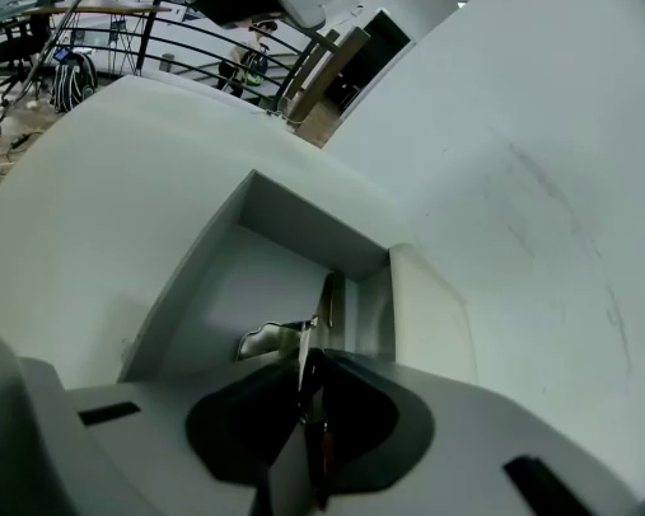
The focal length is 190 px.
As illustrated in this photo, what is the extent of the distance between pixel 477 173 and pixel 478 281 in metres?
0.227

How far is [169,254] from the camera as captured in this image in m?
0.115

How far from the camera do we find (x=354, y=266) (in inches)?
7.29

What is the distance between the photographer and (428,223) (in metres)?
0.413

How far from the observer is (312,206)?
0.462 feet

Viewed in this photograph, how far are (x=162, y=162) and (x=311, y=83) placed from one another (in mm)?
2175

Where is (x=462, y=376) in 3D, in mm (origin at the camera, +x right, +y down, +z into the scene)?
(130, 109, 139)

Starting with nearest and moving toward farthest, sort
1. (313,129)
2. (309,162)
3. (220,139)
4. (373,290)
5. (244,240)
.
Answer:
(244,240), (373,290), (220,139), (309,162), (313,129)

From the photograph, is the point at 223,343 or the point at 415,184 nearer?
the point at 223,343

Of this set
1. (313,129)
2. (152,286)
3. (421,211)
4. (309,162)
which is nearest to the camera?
(152,286)

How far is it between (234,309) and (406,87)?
840mm

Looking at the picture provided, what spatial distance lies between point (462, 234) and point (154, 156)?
1.623 feet

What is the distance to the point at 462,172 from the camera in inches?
14.08

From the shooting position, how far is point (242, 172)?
196mm

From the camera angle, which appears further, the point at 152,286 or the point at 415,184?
the point at 415,184

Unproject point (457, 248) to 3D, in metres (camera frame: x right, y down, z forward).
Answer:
(0.274, -0.019, 0.348)

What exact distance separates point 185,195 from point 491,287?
45.8cm

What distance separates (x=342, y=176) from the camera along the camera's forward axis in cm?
35.2

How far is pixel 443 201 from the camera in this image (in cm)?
38.9

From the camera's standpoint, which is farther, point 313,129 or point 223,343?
point 313,129

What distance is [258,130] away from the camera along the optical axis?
0.260 m

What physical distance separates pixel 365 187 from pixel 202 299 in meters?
0.378

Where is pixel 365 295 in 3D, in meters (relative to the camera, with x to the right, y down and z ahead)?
(0.042, 0.037, 0.185)
